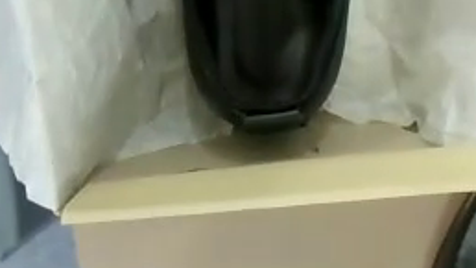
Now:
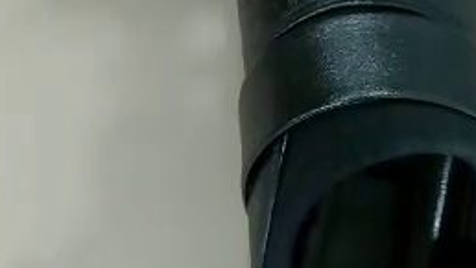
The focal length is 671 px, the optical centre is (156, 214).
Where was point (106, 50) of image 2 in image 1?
out of view
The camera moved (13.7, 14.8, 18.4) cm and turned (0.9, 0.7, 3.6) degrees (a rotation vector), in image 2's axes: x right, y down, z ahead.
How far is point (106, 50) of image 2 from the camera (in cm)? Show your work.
Match in image 1: out of view, so can't triangulate
Estimated depth ≈ 22.7 cm
